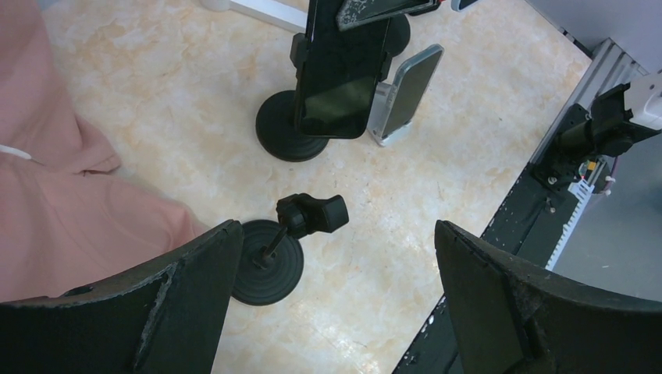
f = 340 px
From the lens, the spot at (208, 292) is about 4 inches away.
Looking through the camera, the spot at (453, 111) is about 23 inches away.
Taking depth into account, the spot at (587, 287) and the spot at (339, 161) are 18 inches apart.
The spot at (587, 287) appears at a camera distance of 3 inches.
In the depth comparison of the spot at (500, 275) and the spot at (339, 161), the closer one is the spot at (500, 275).
